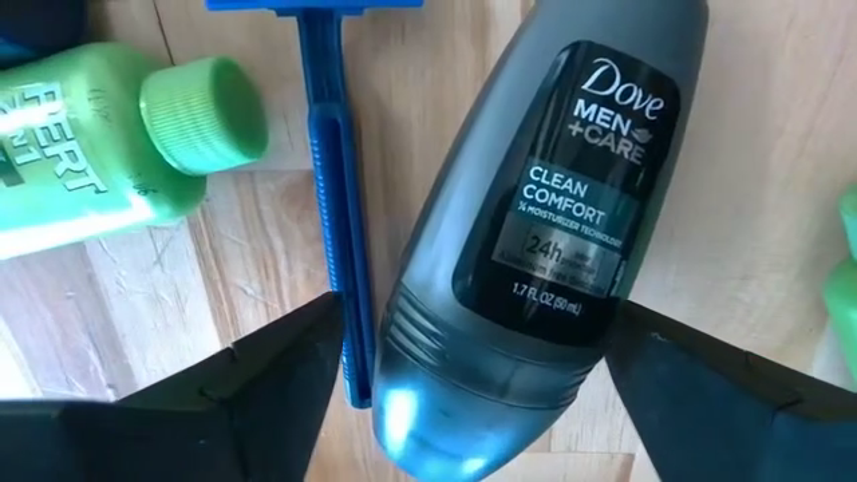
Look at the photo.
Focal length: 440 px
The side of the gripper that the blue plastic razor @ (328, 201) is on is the left.
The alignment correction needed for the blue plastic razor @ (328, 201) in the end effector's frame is 3.6cm left and 2.8cm up.
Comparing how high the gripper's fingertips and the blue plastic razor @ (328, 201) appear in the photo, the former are lower.
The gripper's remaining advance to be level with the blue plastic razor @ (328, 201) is 1.2cm.
